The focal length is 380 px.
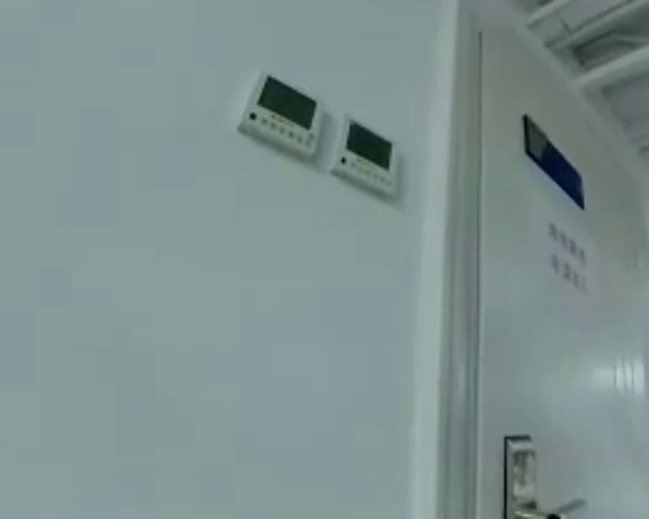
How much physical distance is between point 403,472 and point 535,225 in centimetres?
53.1

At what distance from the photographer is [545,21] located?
0.949 m

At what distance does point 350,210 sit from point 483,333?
25.3cm

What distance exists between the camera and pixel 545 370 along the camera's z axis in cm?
55.1

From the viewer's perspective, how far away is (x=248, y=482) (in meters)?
0.306

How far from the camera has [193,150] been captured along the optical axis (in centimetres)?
38.2

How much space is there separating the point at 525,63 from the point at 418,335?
831mm

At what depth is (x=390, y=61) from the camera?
566 mm

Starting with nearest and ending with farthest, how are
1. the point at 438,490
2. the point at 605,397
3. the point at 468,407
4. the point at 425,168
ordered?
the point at 438,490, the point at 468,407, the point at 425,168, the point at 605,397

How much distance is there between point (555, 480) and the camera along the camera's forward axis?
19.11 inches

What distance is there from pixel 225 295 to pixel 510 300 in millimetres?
430

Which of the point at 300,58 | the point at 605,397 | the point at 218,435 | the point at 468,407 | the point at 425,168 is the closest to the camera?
the point at 218,435

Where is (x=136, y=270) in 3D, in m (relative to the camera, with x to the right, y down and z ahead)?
(-0.156, 0.005, 0.328)

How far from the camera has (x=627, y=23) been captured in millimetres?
993

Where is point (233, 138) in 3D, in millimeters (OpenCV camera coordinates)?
(-94, -122, 406)

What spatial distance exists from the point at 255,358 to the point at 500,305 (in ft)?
1.244

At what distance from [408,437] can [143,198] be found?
35.7cm

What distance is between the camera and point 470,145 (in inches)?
23.96

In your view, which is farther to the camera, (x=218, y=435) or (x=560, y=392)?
(x=560, y=392)

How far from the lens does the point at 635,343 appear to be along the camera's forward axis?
0.819 m

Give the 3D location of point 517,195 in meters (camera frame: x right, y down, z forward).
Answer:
(0.348, -0.134, 0.650)

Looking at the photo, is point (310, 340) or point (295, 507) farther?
point (310, 340)

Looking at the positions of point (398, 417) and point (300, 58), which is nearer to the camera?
point (398, 417)
